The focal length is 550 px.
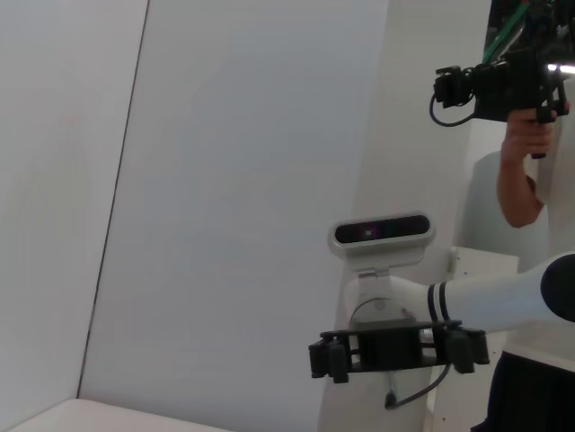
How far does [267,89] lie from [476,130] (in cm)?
227.9

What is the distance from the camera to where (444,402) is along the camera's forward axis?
179.4 cm

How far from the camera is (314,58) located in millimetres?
882

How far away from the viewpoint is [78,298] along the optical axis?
2.744ft

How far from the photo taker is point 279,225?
0.874 meters

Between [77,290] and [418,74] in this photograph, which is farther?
[418,74]

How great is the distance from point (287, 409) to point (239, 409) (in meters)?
0.075

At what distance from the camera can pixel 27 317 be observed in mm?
708

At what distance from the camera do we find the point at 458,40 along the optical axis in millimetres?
1767

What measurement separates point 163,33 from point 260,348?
0.526 meters

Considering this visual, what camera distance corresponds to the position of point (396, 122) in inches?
69.16

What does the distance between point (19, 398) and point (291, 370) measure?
385 millimetres

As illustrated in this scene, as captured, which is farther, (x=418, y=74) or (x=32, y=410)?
(x=418, y=74)

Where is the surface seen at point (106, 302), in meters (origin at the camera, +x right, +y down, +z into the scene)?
(-0.283, 0.137, 0.891)

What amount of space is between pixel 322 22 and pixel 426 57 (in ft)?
3.254

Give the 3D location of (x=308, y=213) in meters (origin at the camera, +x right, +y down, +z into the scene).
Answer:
(0.043, -0.007, 0.872)

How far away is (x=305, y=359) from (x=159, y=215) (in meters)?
0.328

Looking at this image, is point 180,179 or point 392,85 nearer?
point 180,179

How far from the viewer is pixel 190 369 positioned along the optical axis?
0.874 meters

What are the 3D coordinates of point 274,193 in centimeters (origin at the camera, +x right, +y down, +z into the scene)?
(-1.1, -3.9, 87.6)

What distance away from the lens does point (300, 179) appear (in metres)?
0.875
